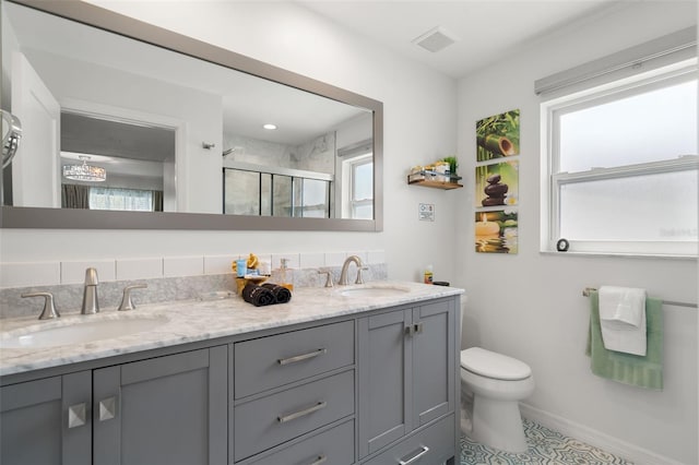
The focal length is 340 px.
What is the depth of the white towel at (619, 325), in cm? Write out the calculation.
Endpoints: (622, 286), (622, 353)
True size: about 34.5 cm
Apparent size = 353 - 286 = 67 px
Depth = focal length * true size / apparent size = 340 * 34.5 / 67 = 175.1 cm
